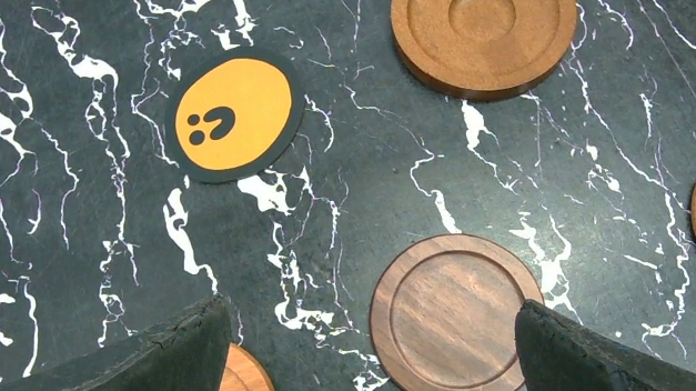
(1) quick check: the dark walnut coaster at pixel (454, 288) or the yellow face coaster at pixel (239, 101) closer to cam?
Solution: The dark walnut coaster.
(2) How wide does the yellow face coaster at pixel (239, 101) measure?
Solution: 8.5 cm.
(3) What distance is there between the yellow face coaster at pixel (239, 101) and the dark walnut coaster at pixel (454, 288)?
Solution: 16.8 cm.
